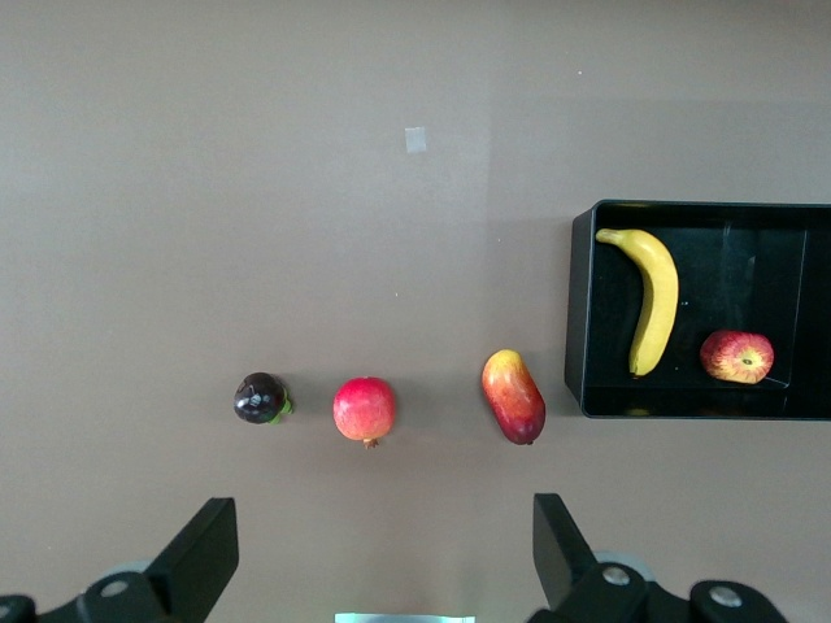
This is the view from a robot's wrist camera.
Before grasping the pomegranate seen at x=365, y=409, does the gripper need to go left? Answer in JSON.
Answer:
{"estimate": true}
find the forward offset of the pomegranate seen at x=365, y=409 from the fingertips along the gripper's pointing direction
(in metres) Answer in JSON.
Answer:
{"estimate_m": 0.426}
